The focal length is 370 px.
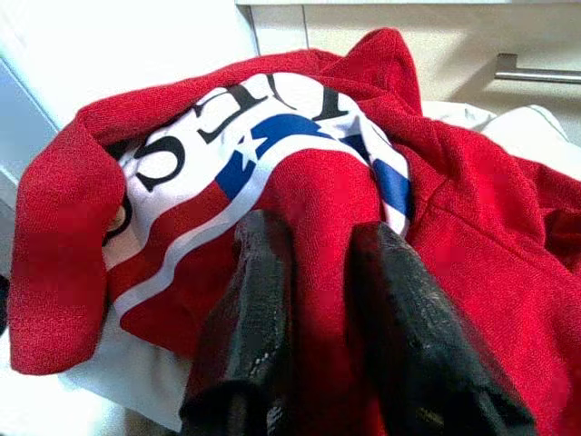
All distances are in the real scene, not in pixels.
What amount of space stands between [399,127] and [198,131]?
0.243 feet

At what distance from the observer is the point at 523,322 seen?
0.09m

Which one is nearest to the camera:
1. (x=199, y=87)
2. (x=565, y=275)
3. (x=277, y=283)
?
(x=277, y=283)

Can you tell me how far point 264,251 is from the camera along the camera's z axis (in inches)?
2.97

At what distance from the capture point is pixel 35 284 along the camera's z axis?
4.53 inches

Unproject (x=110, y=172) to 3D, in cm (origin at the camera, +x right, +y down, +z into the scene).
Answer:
(-6.1, -1.4, 12.5)

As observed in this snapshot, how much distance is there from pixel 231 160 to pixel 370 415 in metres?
0.08

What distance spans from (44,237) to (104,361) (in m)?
0.05

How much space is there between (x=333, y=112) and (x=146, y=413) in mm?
119

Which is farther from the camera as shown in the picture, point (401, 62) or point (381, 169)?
point (401, 62)

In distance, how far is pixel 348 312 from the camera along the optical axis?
0.08 m

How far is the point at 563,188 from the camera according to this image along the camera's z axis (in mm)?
149

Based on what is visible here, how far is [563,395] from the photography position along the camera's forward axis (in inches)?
3.33

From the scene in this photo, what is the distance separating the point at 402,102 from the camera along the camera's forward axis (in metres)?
0.15

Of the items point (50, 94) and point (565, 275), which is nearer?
point (565, 275)

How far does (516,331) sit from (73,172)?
0.459 feet

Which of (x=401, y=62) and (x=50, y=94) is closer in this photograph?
(x=401, y=62)

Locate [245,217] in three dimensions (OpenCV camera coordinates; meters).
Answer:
(-0.012, 0.001, 0.102)

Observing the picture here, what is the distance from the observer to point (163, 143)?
134 millimetres

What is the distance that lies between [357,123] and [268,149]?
0.04 m

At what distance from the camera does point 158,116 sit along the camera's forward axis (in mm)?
137

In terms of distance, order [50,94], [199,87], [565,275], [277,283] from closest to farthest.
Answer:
1. [277,283]
2. [565,275]
3. [199,87]
4. [50,94]

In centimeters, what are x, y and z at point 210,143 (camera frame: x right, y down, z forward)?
(-2.8, -2.4, 12.8)
